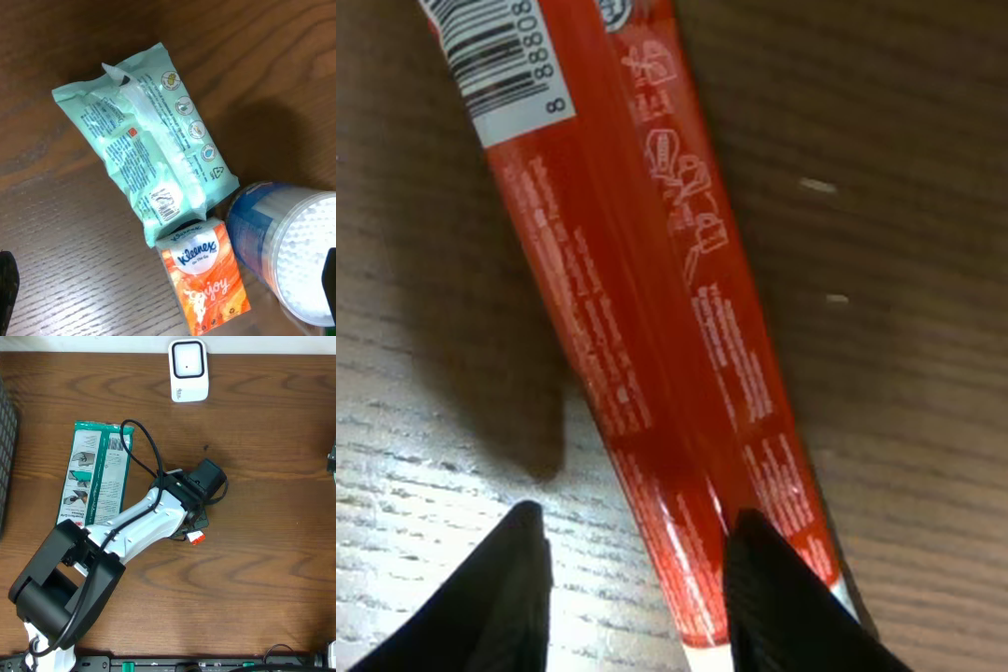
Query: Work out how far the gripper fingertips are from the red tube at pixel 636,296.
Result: Approx. 37 mm
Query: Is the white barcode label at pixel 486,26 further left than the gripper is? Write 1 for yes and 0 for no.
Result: 1
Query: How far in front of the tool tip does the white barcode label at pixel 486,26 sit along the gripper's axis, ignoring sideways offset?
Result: Approx. 15 mm
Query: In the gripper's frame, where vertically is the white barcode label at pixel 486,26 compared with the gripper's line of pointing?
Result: 69 mm up
